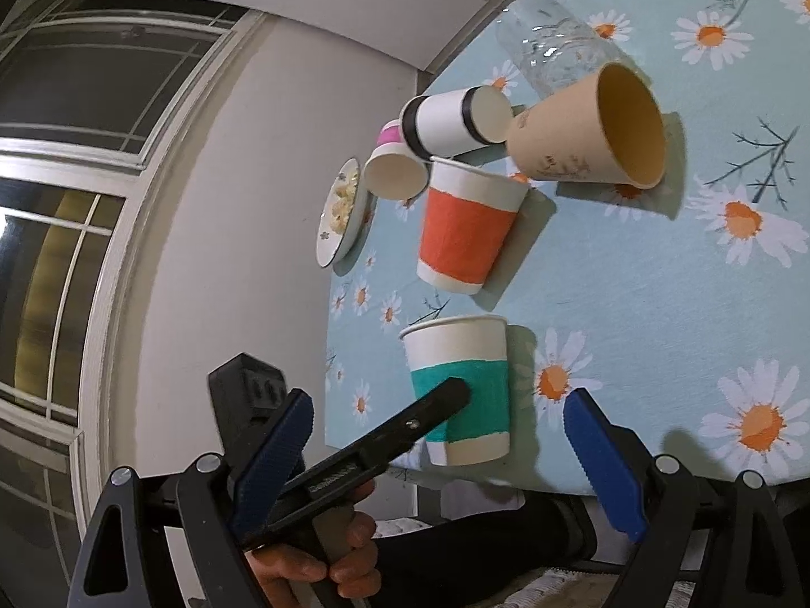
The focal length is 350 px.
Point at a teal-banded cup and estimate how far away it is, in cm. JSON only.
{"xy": [466, 346], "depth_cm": 20.7}
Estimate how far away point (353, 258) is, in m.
0.563
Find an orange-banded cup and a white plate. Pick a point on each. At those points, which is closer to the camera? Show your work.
Orange-banded cup: pixel (472, 206), depth ≈ 22.4 cm
White plate: pixel (356, 193), depth ≈ 51.2 cm
Depths: 22.4 < 51.2
Closer to the camera: orange-banded cup
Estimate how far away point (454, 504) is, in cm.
83.7
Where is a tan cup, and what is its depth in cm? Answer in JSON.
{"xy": [597, 130], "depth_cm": 13.4}
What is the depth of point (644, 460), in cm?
7.1
